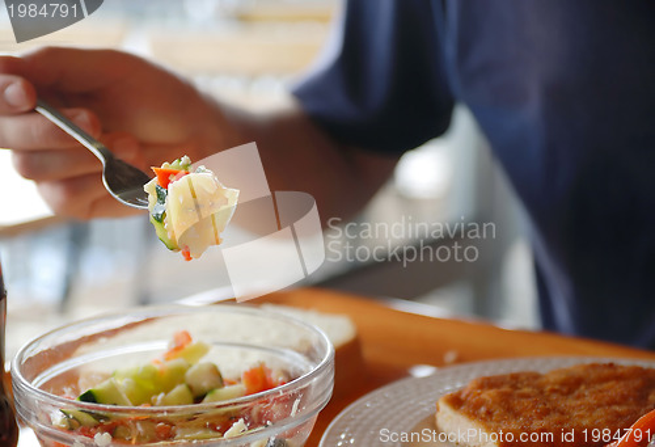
i need the depth for the salad in glass bowl at pixel x=174, y=378
Don't use digits.
six hundred thirty-one millimetres
i need the depth for the cucumber slice at pixel x=106, y=393
Don't use digits.
five hundred ninety-eight millimetres
i need the depth for the silver fork at pixel x=112, y=165
Don't use digits.
six hundred nineteen millimetres
i need the depth for pixel x=54, y=7
Don't use digits.
six hundred forty-two millimetres
i need the depth for pixel x=164, y=131
Don't use digits.
seven hundred forty-two millimetres
i need the depth for pixel x=261, y=340
Don't use digits.
six hundred eighty-three millimetres
Tell me the distance from the camera to pixel x=121, y=67. Don't use digits.
seven hundred nineteen millimetres
Measure the cucumber slice at pixel x=106, y=393 to the silver fork at pixel x=112, y=165, straight line. Don't use digits.
one hundred ten millimetres
